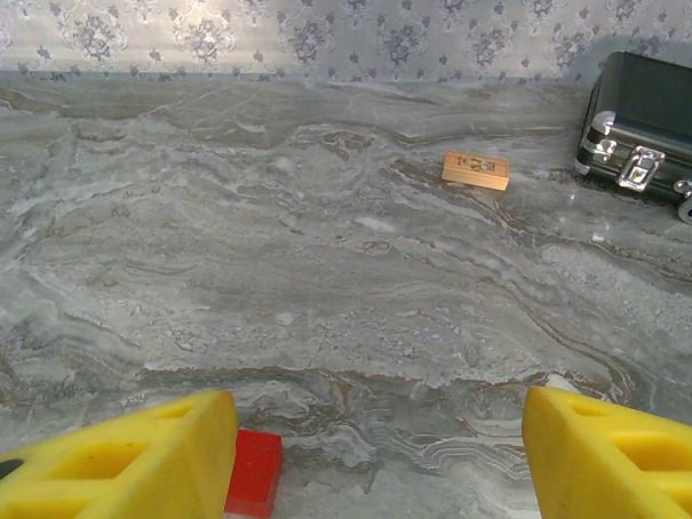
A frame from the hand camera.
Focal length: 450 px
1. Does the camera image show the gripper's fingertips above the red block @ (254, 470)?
yes
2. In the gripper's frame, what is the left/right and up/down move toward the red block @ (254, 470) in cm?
left 5.5 and down 10.5
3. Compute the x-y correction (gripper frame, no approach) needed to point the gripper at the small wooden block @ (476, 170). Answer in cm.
right 9.0 and down 4.3
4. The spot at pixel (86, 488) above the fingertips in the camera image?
no
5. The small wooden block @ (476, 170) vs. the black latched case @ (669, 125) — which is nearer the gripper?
small wooden block
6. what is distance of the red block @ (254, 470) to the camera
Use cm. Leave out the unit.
20.0
